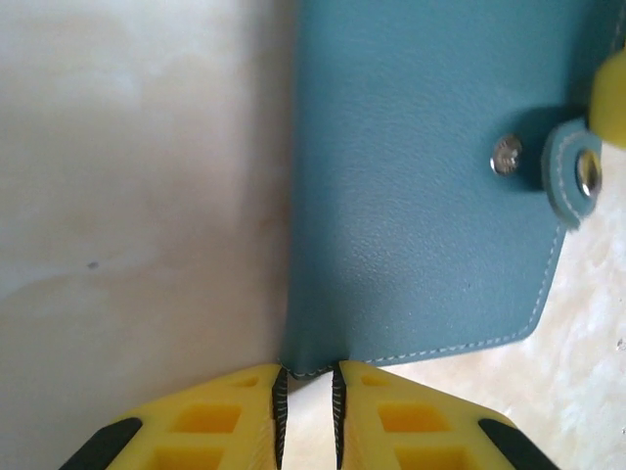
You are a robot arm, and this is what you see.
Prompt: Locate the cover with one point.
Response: column 421, row 197

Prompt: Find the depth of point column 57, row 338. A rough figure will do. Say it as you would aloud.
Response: seven centimetres

